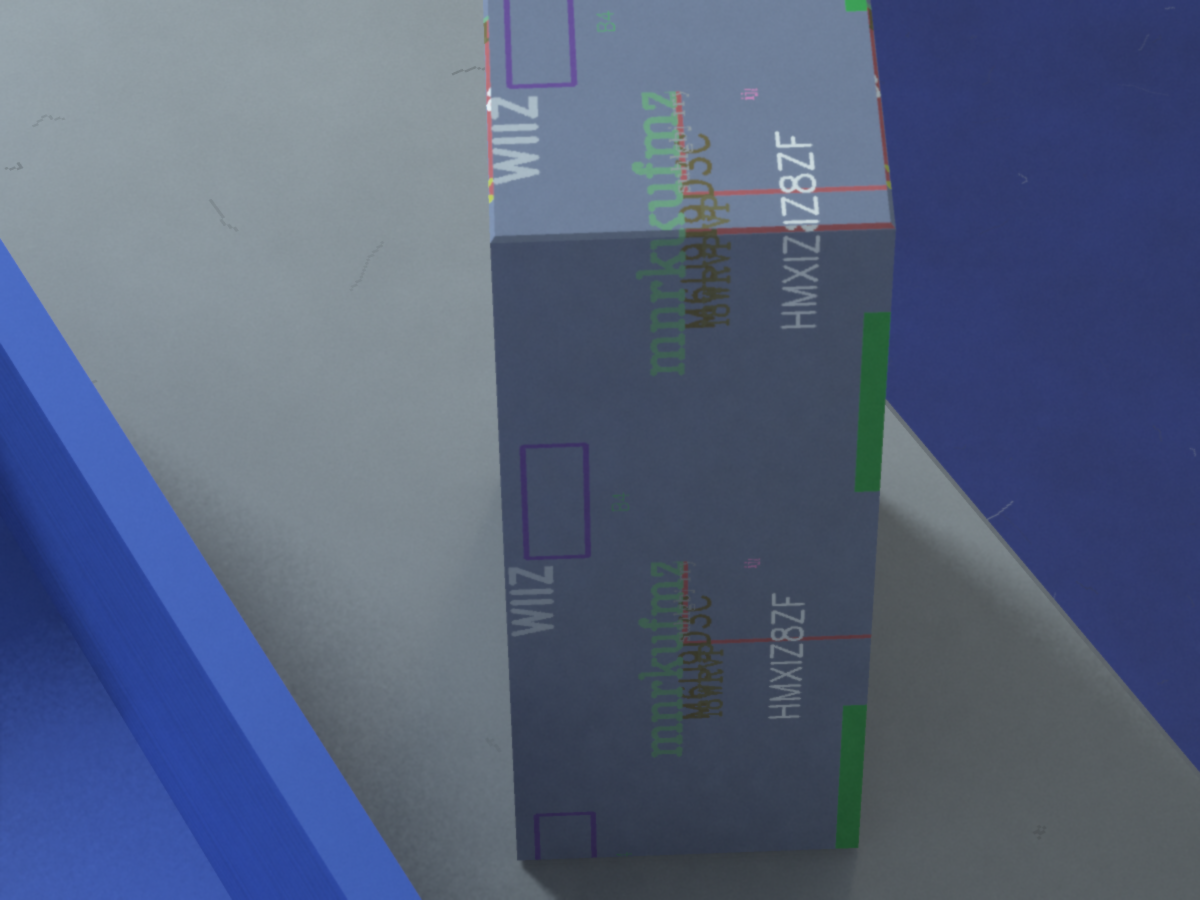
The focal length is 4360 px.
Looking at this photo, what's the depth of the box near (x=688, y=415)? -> I'd say 28.3 in.
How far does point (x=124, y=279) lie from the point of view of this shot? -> Point (x=124, y=279) sits about 35.9 in away.
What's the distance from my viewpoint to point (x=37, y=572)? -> It's roughly 33.6 in from the lens.
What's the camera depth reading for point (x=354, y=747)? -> Close to 32.8 in.
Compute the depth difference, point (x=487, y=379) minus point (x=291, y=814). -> Looks like 6.3 in.
